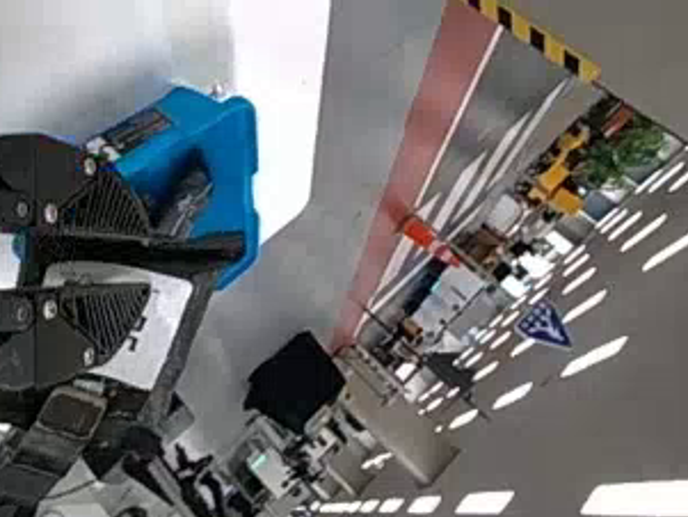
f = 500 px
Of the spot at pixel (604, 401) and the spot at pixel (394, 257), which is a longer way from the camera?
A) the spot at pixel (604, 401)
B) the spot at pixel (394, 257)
B
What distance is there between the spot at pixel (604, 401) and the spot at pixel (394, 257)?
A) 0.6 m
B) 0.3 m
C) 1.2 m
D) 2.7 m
D
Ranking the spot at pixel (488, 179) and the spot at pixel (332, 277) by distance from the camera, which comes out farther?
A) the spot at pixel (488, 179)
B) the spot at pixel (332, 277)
A
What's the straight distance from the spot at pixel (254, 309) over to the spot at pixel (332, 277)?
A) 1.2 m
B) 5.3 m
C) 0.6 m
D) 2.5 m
A
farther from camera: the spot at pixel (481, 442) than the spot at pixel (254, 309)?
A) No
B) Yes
B
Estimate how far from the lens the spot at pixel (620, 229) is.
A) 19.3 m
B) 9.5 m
B
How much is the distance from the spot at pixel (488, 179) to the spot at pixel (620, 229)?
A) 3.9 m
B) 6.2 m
A
